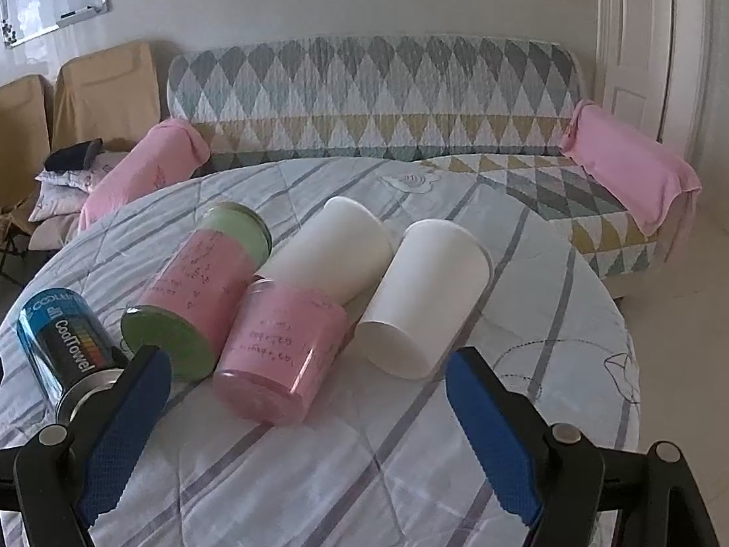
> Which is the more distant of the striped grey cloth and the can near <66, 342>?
can
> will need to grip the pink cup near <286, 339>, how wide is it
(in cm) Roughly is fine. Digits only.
6
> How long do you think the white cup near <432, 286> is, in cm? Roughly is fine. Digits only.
10
